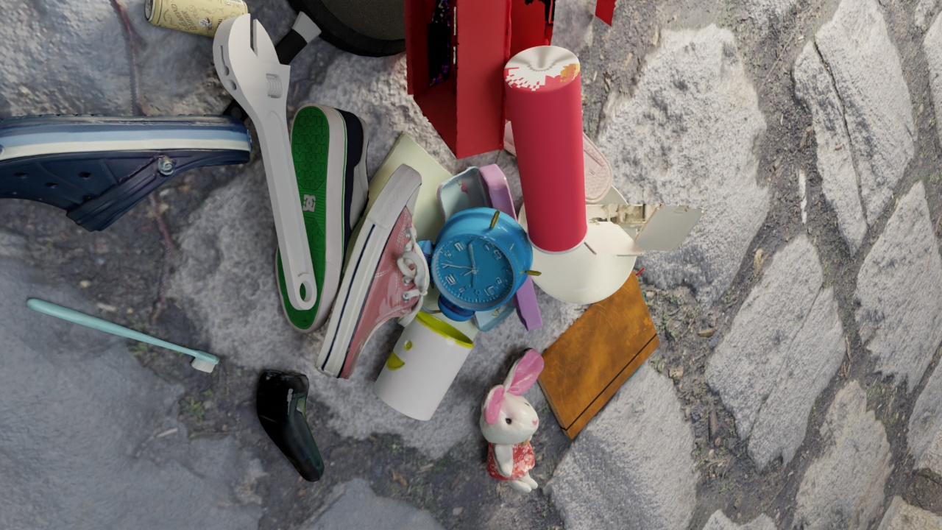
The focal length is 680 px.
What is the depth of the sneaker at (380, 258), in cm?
71.8
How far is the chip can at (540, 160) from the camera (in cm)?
67.3
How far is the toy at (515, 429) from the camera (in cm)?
93.0
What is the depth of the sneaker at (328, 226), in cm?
70.8
